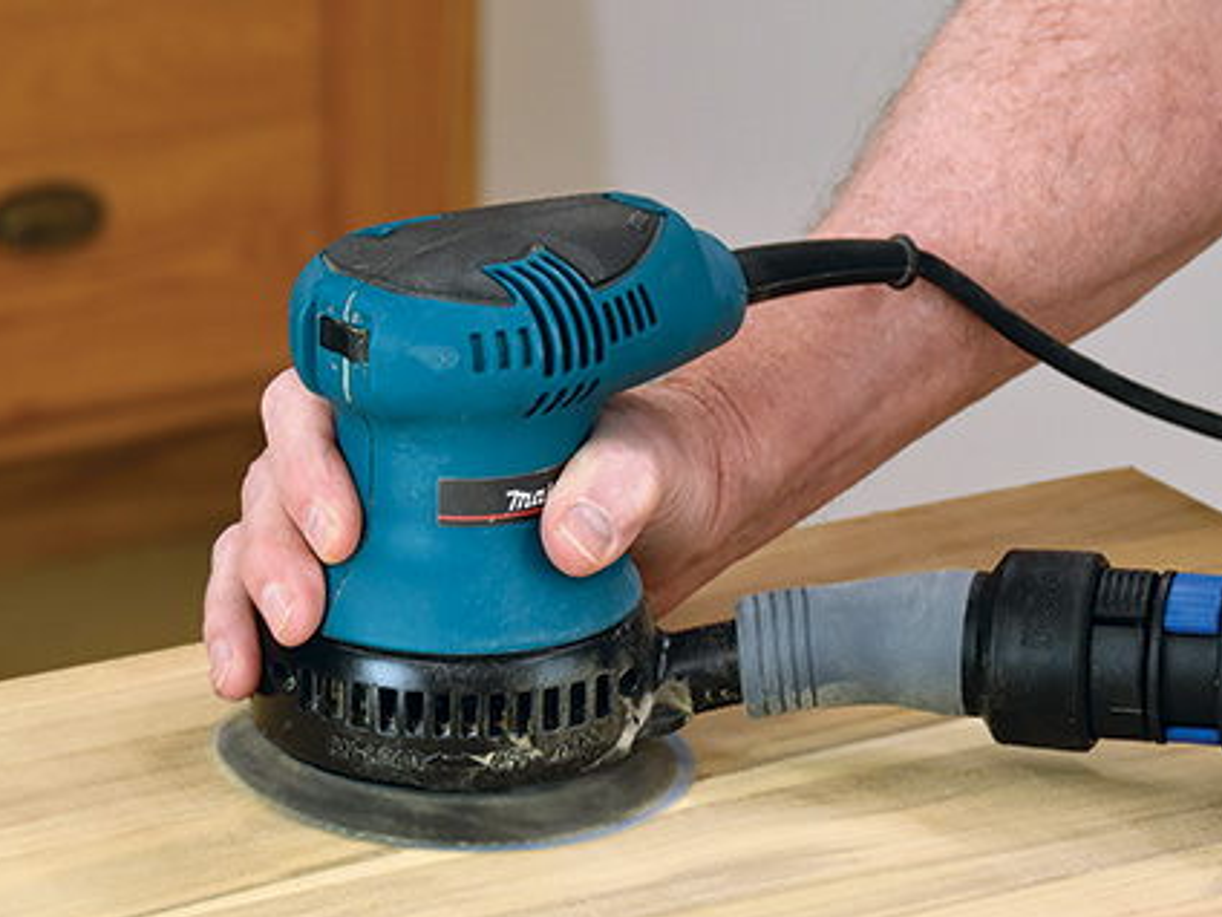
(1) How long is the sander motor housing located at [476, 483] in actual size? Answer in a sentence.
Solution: In real life, the sander motor housing located at [476, 483] is about 15.2 cm long.
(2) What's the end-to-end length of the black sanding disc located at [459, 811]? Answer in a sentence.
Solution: Based on the photo, the length of the black sanding disc located at [459, 811] is estimated at 11.6 cm.
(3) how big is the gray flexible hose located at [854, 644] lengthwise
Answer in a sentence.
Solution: The true length of the gray flexible hose located at [854, 644], not its pixel size, is 5.9 cm.
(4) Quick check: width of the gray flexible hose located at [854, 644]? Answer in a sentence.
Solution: The estimated width of the gray flexible hose located at [854, 644] is 3.2 cm.
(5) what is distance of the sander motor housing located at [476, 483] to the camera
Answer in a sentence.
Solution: The sander motor housing located at [476, 483] sits 83.8 cm from the camera.
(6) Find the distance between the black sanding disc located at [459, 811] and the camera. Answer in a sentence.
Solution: From the lens, the black sanding disc located at [459, 811] is about 85.7 cm away.
